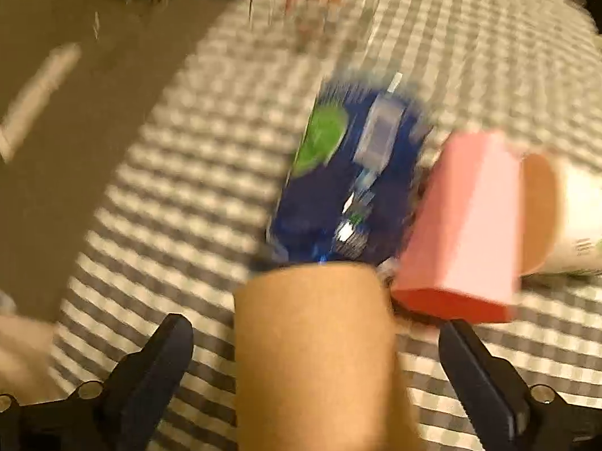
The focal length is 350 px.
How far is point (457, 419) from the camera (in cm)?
16.9
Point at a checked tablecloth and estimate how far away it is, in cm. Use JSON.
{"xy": [182, 207], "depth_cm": 22.9}
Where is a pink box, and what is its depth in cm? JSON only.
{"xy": [465, 218], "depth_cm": 15.2}
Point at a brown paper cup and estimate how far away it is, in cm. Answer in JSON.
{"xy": [318, 377], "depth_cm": 11.5}
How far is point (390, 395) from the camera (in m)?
0.118
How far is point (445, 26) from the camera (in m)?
0.273
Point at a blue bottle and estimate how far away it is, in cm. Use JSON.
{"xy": [352, 173], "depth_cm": 15.6}
